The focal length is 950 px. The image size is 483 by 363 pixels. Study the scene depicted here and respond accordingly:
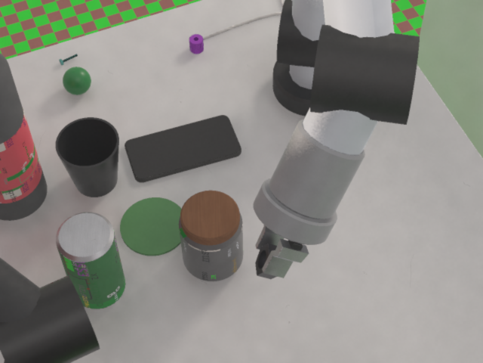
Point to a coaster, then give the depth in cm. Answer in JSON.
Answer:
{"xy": [152, 226], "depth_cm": 121.0}

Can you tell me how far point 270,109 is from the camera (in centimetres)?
132.3

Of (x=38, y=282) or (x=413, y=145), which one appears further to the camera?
(x=413, y=145)

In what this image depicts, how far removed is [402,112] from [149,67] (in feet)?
1.90

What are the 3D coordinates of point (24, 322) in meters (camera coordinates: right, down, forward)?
(-0.163, 0.106, 0.710)

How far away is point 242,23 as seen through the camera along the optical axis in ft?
4.63

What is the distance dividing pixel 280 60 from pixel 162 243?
0.29 meters

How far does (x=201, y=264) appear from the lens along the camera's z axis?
1130 millimetres

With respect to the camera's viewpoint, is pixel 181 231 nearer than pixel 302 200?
No

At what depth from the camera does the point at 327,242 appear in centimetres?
119.8

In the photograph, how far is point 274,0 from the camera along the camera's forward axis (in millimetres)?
1445

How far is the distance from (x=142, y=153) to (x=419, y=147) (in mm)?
374

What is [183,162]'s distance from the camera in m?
1.26

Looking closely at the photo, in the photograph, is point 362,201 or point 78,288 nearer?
point 78,288

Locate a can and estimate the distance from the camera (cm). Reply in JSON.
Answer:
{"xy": [91, 259], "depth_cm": 105.0}

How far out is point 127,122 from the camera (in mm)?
1313

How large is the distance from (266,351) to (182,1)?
1.66 m

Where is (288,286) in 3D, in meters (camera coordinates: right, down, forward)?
(0.058, 0.129, 1.162)

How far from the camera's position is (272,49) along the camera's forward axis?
54.62 inches
